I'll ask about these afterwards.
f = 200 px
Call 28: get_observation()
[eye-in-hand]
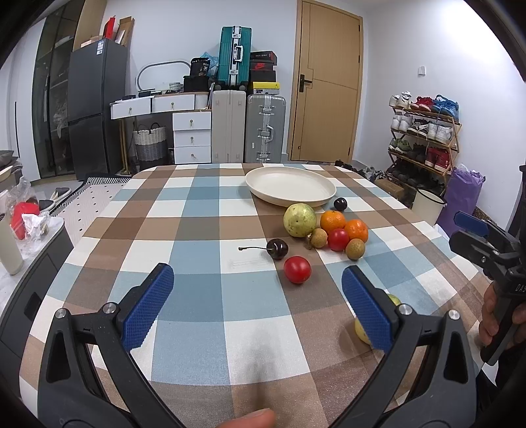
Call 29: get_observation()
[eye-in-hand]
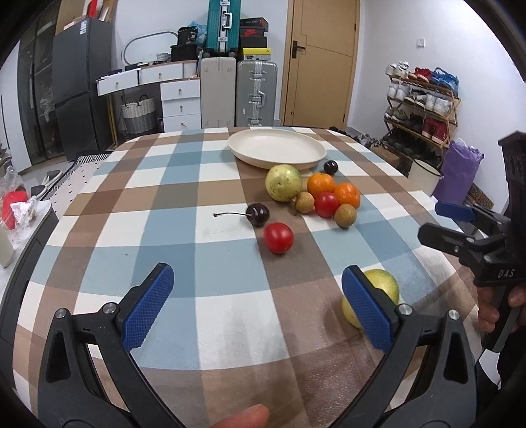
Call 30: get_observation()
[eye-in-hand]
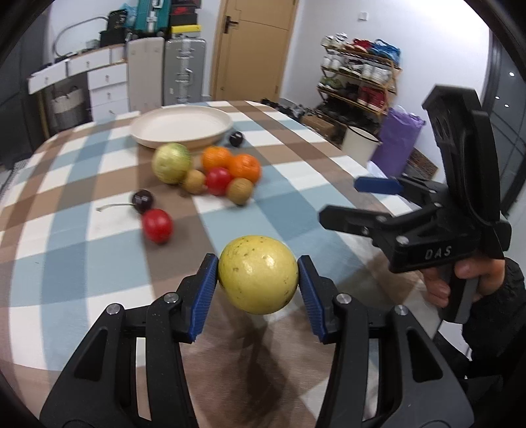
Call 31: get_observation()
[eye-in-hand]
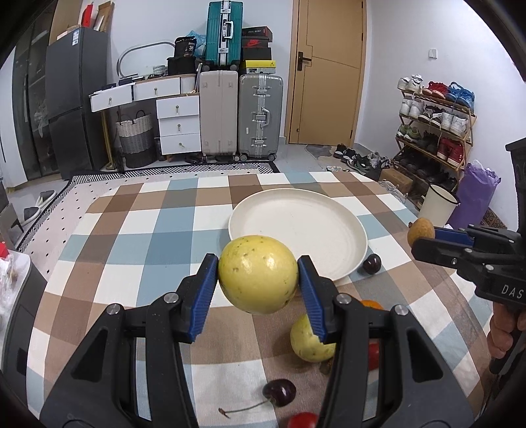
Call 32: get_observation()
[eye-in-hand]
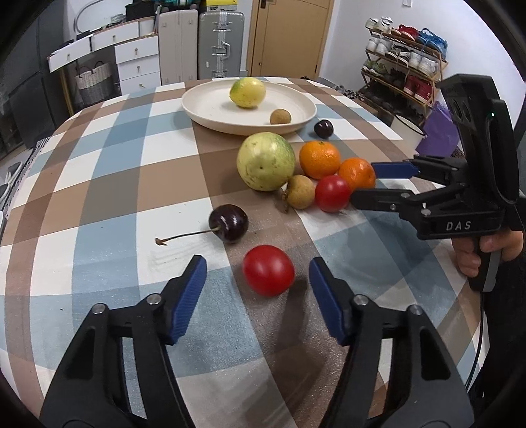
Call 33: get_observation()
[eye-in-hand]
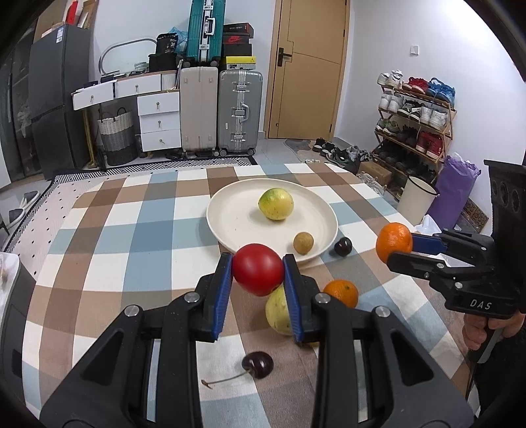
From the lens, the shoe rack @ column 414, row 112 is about 104.6 cm away.
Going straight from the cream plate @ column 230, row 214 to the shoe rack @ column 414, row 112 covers 158.3 cm.
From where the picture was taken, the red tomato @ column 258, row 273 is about 10.6 cm away.
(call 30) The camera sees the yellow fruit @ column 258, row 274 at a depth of 9.7 cm.
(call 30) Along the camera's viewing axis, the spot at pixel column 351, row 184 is 30.6 cm out.
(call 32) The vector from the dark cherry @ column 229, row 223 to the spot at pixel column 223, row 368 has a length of 9.4 cm.
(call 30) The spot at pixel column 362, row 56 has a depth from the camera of 119.4 cm.
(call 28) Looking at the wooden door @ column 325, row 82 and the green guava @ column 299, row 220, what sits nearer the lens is the green guava.
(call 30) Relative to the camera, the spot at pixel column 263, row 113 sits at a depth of 51.4 cm.
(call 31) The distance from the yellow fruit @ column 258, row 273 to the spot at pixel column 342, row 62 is 266.8 cm.
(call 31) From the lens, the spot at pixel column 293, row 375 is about 13.6 cm away.
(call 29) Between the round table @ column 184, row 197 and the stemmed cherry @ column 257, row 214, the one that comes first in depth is the stemmed cherry.
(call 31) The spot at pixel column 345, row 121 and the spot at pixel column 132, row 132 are 240.5 cm apart.
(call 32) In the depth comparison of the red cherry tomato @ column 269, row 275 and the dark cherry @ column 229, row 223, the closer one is the red cherry tomato.
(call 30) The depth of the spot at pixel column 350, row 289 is 16.8 cm.
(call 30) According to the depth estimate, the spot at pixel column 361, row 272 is 18.4 cm from the camera.
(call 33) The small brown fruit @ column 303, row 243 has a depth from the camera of 25.4 cm.
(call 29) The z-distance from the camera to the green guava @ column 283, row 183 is 24.7 cm.
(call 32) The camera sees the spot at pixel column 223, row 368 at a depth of 8.9 cm.
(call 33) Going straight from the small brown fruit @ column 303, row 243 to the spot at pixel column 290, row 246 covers 3.1 cm.
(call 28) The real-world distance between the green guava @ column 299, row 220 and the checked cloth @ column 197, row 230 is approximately 15.2 cm.
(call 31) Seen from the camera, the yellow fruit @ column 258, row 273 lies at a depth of 9.8 cm.
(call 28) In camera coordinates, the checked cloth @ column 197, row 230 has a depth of 29.8 cm.
